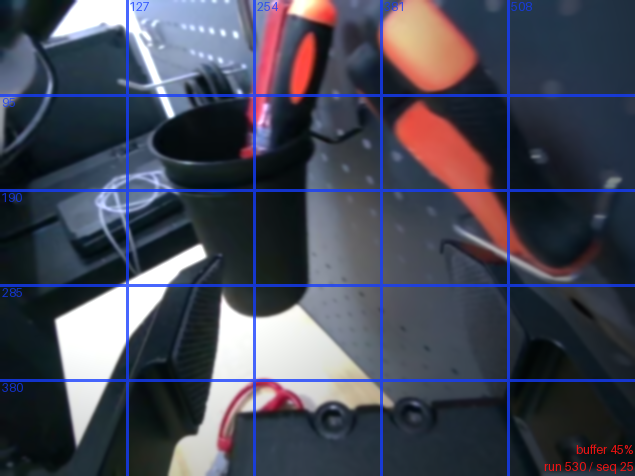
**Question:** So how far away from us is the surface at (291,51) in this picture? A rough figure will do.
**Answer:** Roughly 0.18 m.

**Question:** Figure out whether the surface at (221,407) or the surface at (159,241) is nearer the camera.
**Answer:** Closer: the surface at (221,407)

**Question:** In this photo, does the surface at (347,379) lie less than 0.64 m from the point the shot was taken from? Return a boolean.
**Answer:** true

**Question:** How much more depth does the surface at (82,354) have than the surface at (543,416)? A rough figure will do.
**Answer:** The gap is 0.43 m.

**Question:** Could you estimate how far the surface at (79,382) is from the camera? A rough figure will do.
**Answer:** That's 0.48 m.

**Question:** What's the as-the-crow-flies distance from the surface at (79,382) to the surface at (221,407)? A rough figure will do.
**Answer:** Looks like 0.20 m.

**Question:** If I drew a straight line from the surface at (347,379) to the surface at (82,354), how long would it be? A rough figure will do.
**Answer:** Roughly 0.35 m.

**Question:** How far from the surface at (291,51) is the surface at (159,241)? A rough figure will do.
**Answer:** Best guess: 0.64 m.

